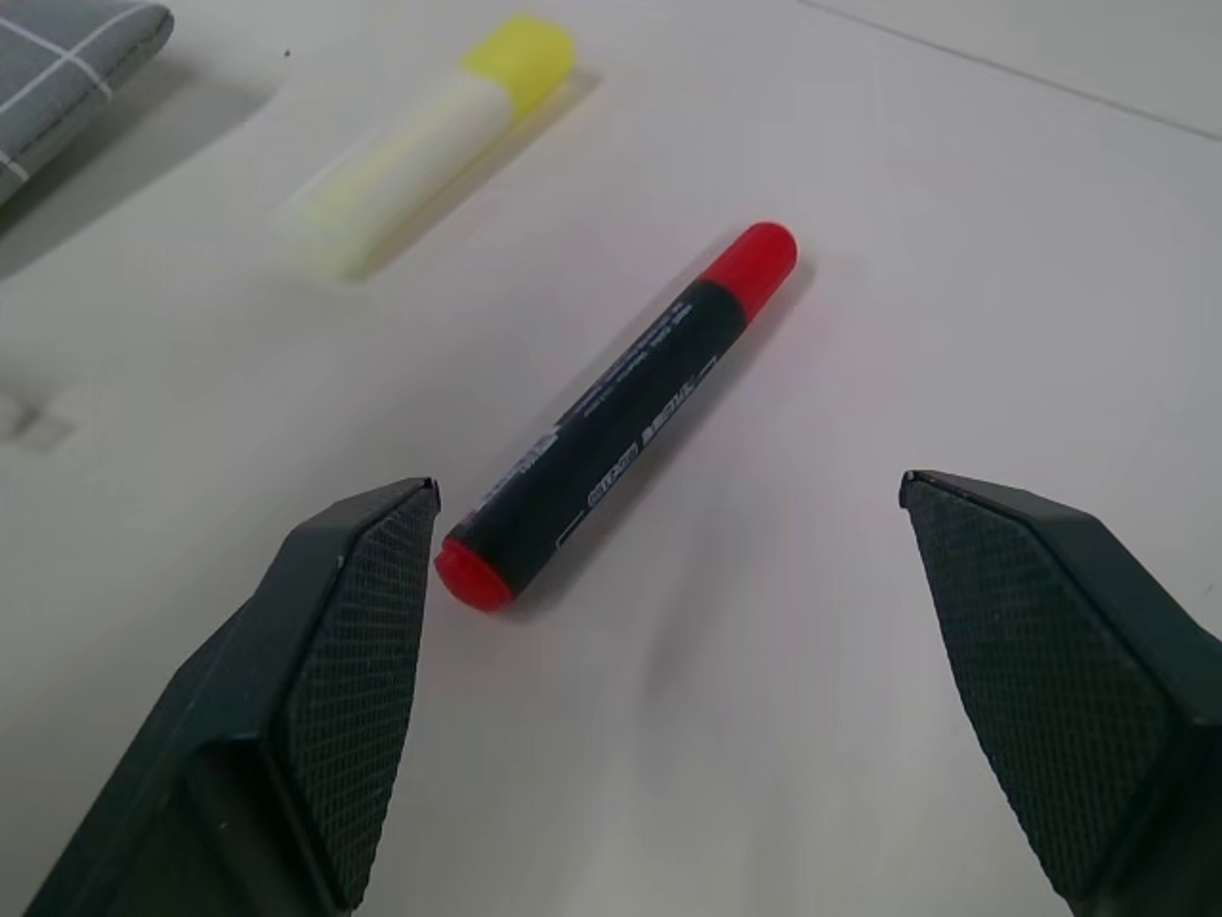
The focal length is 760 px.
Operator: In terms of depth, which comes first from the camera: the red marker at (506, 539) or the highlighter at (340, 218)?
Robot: Of the red marker at (506, 539) and the highlighter at (340, 218), the camera is closer to the red marker.
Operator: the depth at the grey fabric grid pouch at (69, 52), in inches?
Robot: Measured from the camera, the grey fabric grid pouch at (69, 52) is 8.9 in away.
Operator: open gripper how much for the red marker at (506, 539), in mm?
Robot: Measured across, the red marker at (506, 539) comes to 18 mm.
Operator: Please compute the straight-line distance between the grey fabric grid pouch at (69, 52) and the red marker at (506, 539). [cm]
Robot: A string stretched from the grey fabric grid pouch at (69, 52) to the red marker at (506, 539) would measure 21.4 cm.
